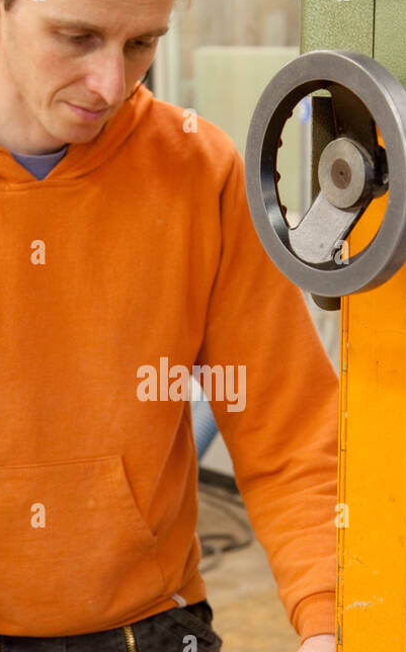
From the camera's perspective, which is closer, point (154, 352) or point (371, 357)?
point (371, 357)

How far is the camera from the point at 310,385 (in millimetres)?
1681

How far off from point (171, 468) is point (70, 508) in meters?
0.16

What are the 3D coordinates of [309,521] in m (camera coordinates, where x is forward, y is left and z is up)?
(1.60, -0.12, -0.23)

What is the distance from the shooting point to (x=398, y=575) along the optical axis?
3.21 feet

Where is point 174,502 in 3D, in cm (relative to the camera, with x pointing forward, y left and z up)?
(166, 3, -21)

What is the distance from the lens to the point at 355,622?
1.02 metres

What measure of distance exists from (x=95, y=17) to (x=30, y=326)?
0.35 metres

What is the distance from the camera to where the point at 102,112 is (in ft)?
4.95

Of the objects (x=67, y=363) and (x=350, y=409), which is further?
(x=67, y=363)

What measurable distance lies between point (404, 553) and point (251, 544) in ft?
12.2

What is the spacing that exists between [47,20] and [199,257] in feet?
1.16

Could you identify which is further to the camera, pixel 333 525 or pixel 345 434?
pixel 333 525

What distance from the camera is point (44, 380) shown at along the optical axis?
61.5 inches

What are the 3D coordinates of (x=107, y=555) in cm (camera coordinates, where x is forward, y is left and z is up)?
(158, 11, -27)

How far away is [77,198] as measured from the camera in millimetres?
1591

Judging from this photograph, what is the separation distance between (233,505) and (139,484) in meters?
3.46

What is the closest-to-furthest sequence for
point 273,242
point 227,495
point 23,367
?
point 273,242, point 23,367, point 227,495

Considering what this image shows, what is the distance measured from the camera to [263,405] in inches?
66.6

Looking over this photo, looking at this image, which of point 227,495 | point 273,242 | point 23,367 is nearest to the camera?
point 273,242

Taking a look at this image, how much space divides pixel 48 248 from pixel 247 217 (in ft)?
0.81

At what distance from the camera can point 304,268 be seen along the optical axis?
0.94 meters

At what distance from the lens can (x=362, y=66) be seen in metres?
0.89
